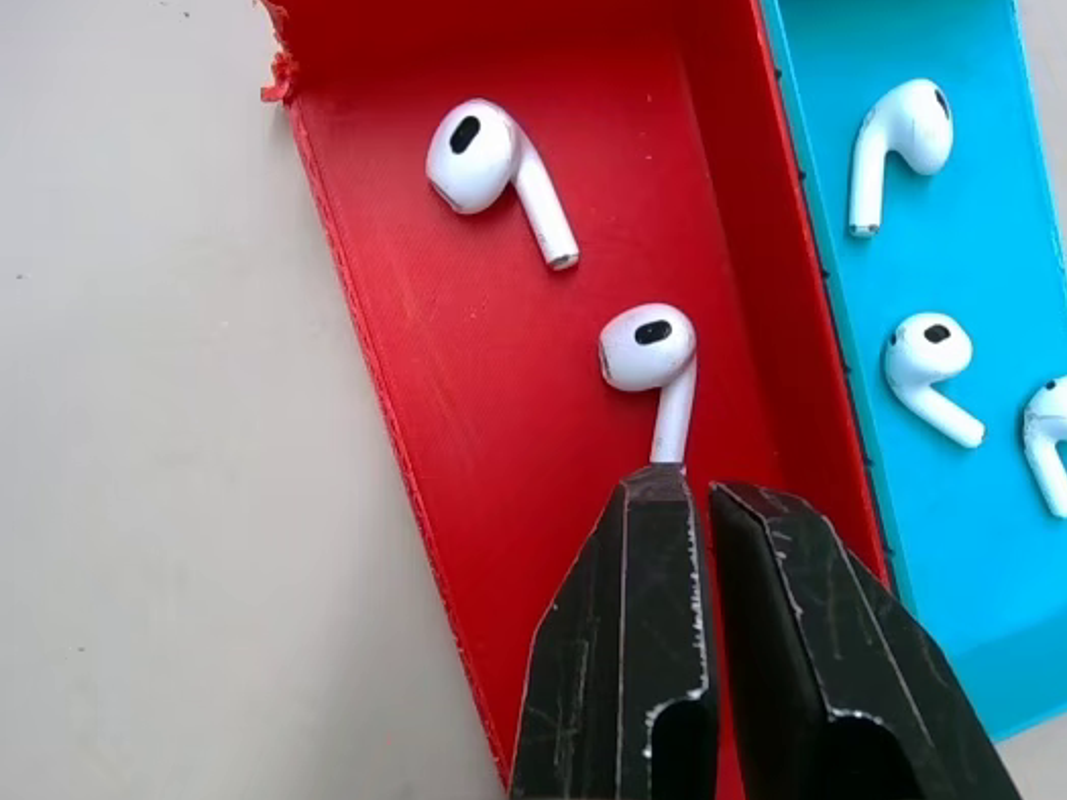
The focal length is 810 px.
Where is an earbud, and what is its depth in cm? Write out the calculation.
Position in the image: (481, 155)
Opposite edges: (444, 120), (569, 265)
Size in the image = √((569 - 444)² + (265 - 120)²) = 191 px
Physical size ≈ 3.1 cm
Depth = focal length × physical size / size in the image = 810 × 3.1 / 191 = 13.1 cm
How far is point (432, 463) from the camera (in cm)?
14.3
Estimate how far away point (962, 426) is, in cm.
16.6
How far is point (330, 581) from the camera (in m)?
0.142
